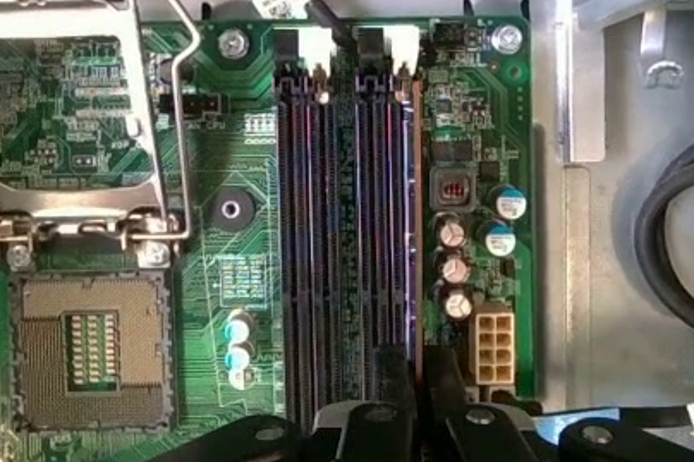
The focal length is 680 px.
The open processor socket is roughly 1.6 inches across.
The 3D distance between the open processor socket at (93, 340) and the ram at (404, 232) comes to 3.5 inches.
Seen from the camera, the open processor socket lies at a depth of 7.1 inches.
